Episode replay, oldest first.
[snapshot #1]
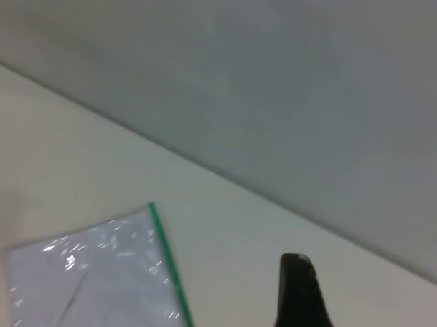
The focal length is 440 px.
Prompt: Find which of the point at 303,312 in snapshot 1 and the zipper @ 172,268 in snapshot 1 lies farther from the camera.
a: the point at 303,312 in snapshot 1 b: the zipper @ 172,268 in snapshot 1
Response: b

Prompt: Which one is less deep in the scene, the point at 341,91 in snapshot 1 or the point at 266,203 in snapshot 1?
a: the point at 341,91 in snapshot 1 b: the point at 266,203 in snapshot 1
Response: a

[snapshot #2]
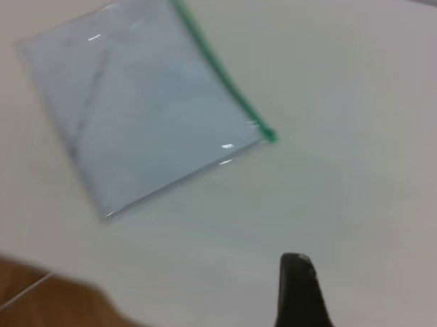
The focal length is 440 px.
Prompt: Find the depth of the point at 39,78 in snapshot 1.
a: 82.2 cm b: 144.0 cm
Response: a

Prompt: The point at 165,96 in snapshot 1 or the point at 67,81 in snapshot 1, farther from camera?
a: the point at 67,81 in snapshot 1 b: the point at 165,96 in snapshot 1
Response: a

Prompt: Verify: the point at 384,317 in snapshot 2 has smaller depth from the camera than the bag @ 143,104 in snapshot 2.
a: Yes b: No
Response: a

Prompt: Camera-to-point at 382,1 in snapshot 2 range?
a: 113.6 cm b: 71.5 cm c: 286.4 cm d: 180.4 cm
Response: b

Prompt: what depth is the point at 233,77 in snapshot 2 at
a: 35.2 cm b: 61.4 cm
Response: b

